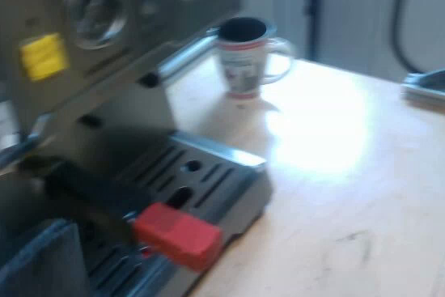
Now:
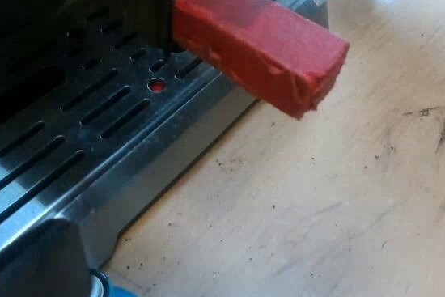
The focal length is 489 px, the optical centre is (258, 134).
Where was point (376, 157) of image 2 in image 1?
[316, 279]
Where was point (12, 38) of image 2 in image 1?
hidden
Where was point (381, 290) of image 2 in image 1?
out of view
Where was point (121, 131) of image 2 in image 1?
[123, 290]
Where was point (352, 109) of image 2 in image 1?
[297, 243]
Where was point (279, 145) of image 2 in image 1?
[243, 280]
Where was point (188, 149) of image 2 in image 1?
[172, 295]
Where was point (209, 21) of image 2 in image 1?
[150, 231]
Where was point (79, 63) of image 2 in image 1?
[92, 245]
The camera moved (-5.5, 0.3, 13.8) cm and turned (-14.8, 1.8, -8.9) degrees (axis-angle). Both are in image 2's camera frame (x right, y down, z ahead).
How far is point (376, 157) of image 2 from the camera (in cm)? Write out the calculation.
In image 1: (316, 279)
Lens distortion: small
Corrected for the turn = (316, 279) rotated by (14.8, -1.8, 8.9) degrees = (286, 155)
Disparity in x = 286 - 376 = -90 px
Pixels from centre = 286 - 258 = 28 px
Depth = (focal length * move right - pixels from centre * move ahead) / disparity = (489 * (-5.5) - 28 * 13.8) / (-90) = (-2689.5 - 386.4) / (-90) = -3075.9 / (-90) = 34.2 cm
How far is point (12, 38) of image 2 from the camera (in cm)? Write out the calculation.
In image 1: hidden, so can't triangulate
Depth by eye: about 30.3 cm
